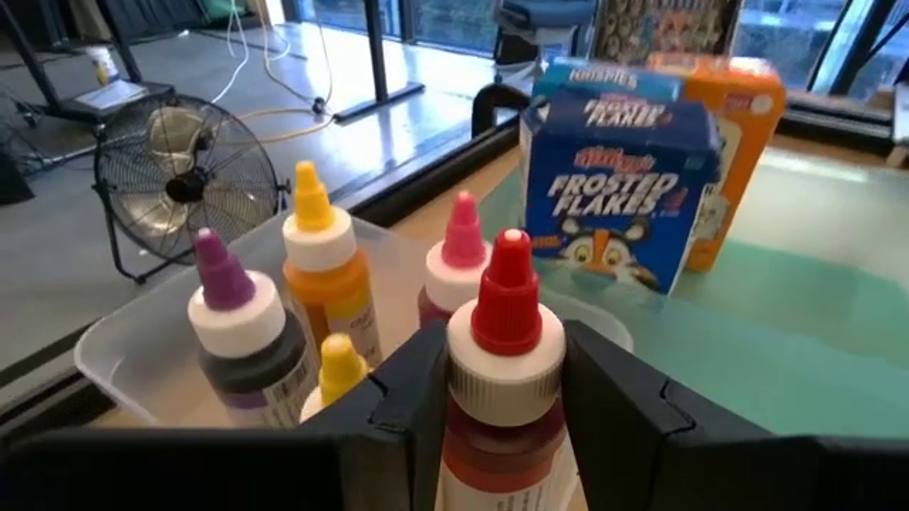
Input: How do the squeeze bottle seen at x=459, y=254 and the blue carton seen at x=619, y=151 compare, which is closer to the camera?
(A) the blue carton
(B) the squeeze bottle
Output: B
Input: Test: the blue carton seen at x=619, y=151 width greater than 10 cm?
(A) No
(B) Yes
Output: A
